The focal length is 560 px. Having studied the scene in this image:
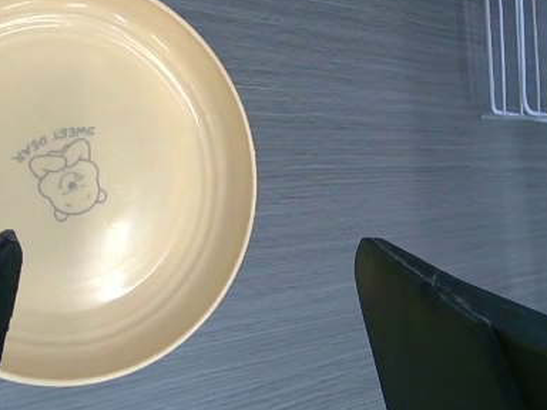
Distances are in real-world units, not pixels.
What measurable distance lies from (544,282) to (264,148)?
351mm

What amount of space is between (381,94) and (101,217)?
24.2 centimetres

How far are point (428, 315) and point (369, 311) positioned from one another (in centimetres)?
3.5

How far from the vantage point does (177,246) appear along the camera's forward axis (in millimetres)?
308

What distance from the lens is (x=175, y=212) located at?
0.31 meters

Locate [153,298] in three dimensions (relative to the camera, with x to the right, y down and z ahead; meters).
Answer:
(-0.064, 0.049, 0.294)

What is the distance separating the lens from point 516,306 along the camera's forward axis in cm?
10.2

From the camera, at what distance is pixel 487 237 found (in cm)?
51.1

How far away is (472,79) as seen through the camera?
508mm

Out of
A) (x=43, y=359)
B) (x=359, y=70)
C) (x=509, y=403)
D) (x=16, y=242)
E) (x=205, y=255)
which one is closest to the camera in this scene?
(x=509, y=403)

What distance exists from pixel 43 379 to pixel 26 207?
0.08 m

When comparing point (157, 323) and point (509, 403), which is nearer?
point (509, 403)

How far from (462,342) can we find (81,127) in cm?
23.1

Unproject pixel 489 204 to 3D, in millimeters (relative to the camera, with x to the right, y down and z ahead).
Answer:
(187, -1, 515)

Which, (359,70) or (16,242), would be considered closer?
(16,242)

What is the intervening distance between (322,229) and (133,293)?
147mm

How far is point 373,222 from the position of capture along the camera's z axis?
0.42 m

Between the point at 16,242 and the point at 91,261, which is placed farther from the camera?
the point at 91,261

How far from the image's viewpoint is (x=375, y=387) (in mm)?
413

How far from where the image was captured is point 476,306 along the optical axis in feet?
0.33

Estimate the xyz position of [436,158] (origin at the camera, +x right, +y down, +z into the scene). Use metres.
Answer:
(0.131, -0.038, 0.470)

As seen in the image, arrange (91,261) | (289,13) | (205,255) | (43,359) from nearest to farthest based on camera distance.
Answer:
(43,359)
(91,261)
(205,255)
(289,13)

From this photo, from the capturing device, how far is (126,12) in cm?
27.6
